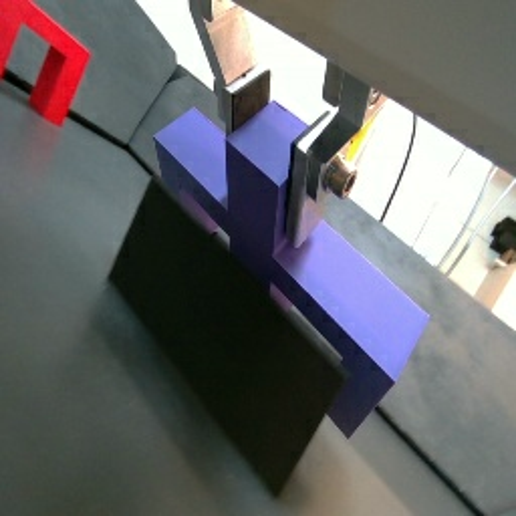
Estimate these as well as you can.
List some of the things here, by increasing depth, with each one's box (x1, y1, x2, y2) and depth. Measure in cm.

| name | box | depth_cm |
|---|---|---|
| black rectangular panel | [111, 181, 345, 492] | 13.3 |
| red arch block | [0, 0, 91, 125] | 31.2 |

